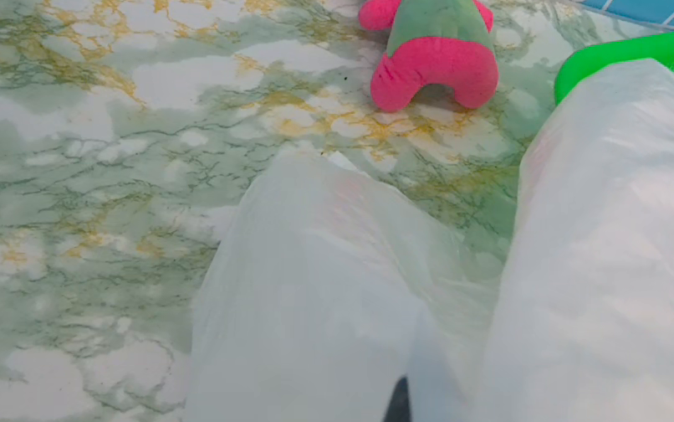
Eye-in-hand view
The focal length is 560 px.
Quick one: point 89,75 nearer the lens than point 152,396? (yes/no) No.
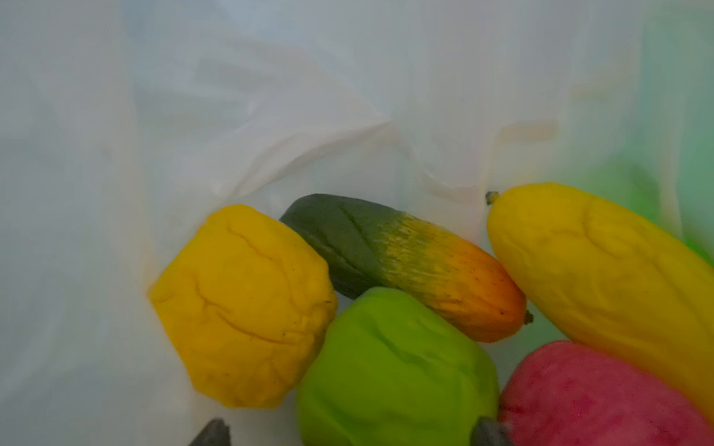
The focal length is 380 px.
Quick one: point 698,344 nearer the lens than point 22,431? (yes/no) Yes.
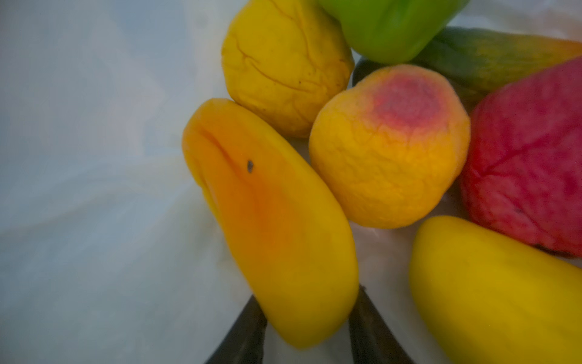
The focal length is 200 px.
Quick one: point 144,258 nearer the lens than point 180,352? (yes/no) No.
